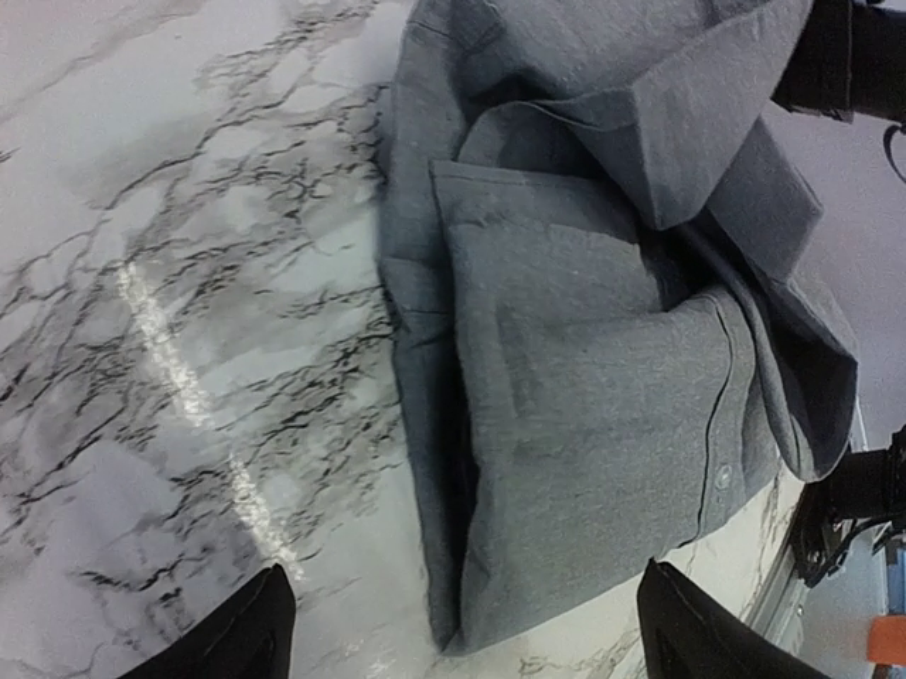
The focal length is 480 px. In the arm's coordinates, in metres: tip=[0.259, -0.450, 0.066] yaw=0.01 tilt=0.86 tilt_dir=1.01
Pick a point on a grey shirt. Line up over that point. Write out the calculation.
Grey shirt: at (617, 335)
Going straight down, the gripper lands at: (374, 558)
Offset right in the picture ~ 0.065 m
Offset up in the picture ~ 0.069 m
Picture right, in the arm's axes = (cos(yaw), sin(yaw)) = (cos(0.01), sin(0.01)) = (1.000, 0.010)
Picture up, in the arm's axes = (-sin(yaw), cos(yaw)) = (-0.010, 1.000)
Move = offset right * picture right + offset up * picture up = 0.065 * (1.000, 0.010) + 0.069 * (-0.010, 1.000) = (0.064, 0.070) m
New position = tip + move = (0.259, -0.450) + (0.064, 0.070) = (0.323, -0.380) m
Distance to move = sqrt(0.064**2 + 0.070**2) = 0.095 m
Lined up already (within 0.02 m)? 0.095 >= 0.02, so no
